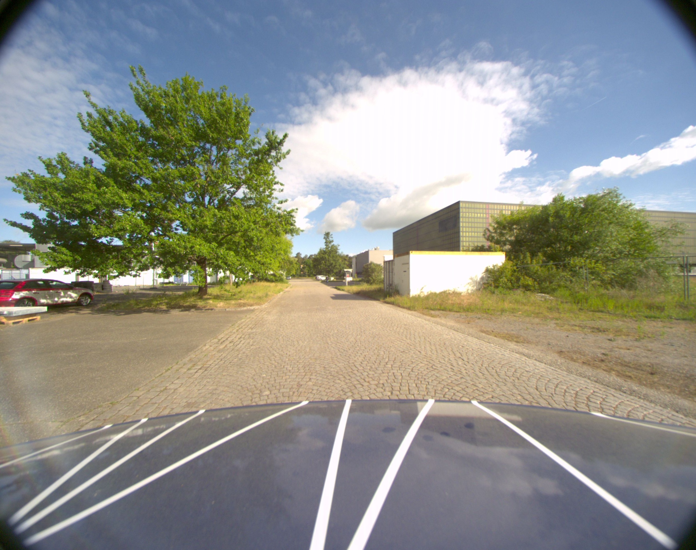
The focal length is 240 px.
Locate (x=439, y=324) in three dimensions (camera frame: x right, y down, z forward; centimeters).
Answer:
(294, 153, 796)

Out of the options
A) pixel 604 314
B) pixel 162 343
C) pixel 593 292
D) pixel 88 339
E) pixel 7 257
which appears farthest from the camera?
pixel 7 257

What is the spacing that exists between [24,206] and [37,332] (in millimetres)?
3791

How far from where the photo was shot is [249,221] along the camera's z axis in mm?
12156

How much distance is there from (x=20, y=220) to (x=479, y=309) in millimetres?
17326

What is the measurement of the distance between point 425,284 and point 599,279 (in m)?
10.4

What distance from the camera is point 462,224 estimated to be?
29.7 m

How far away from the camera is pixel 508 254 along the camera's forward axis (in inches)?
665

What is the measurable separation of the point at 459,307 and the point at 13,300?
1831 centimetres

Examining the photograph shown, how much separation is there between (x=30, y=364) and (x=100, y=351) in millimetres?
958

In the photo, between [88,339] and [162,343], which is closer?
[162,343]

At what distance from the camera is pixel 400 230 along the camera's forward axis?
48.3 m

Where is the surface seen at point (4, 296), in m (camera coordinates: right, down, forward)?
(-13.77, 0.75, 9.76)

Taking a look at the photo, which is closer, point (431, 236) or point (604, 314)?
point (604, 314)

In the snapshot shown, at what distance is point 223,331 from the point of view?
7.56 m

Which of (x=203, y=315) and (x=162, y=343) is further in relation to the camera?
(x=203, y=315)

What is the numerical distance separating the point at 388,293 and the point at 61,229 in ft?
49.6

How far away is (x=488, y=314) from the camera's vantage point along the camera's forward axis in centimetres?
935

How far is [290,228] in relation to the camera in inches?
529

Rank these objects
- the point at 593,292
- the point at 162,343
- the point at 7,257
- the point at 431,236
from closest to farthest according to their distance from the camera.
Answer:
the point at 162,343, the point at 593,292, the point at 431,236, the point at 7,257

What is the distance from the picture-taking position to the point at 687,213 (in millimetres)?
36250

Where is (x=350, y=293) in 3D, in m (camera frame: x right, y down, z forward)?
(0.12, 1.38, 21.79)

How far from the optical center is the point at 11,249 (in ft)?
137
